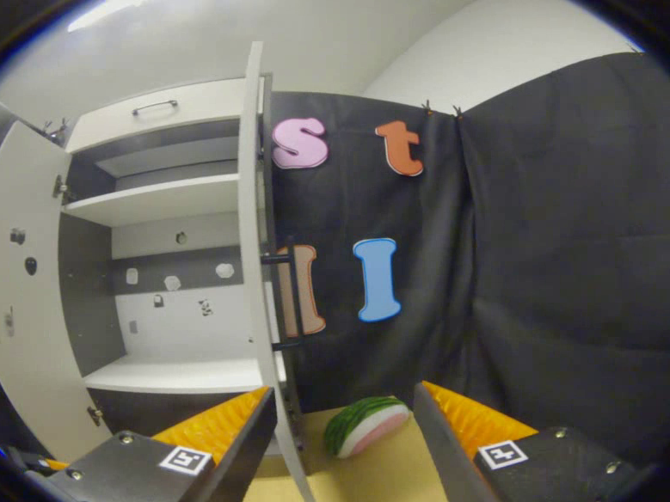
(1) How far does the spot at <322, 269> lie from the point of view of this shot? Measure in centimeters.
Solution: About 89.3 centimeters.
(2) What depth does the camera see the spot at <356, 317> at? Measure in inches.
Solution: About 36.0 inches.
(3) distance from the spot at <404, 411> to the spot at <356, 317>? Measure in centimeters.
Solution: About 39.4 centimeters.
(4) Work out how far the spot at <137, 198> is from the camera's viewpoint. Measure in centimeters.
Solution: About 47.7 centimeters.
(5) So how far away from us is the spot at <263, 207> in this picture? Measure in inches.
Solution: About 18.8 inches.
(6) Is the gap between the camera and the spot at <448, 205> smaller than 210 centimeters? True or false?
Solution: True.
